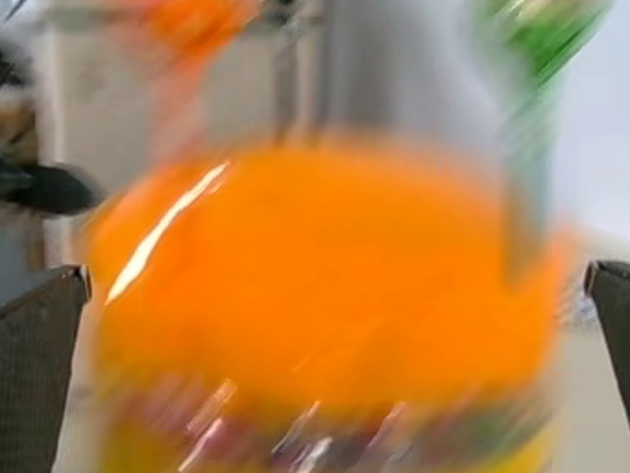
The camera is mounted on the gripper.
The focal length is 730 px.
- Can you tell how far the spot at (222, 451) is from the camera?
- 16.3 centimetres, roughly.
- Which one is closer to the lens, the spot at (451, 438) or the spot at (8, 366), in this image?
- Looks like the spot at (8, 366).
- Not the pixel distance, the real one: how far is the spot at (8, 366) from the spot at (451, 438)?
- 11.0 centimetres
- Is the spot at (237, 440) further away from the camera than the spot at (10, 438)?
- yep
